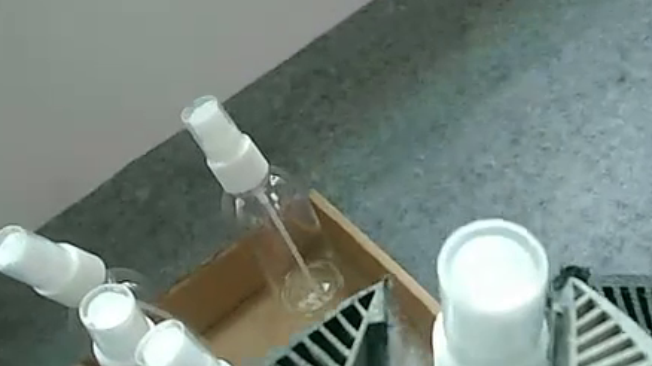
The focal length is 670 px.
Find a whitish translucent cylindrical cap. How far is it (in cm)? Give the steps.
Location: (58, 270)
Opposite edges: (34, 289), (54, 241)
Span in pixels = sqrt((54 - 34)**2 + (289 - 241)**2) = 52 px
True span ~ 1.9 cm
Depth = focal length * true span / span in pixels = 670 * 1.9 / 52 = 24.5 cm
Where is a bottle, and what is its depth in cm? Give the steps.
Location: (270, 206)
Opposite edges: (236, 219), (297, 184)
Span in pixels = sqrt((297 - 236)**2 + (219 - 184)**2) = 70 px
True span ~ 3.5 cm
Depth = focal length * true span / span in pixels = 670 * 3.5 / 70 = 33.5 cm
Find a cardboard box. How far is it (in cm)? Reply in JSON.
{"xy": [224, 299], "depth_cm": 38.3}
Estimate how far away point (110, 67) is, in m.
0.448
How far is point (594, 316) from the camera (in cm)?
11.6
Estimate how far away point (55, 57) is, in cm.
42.2
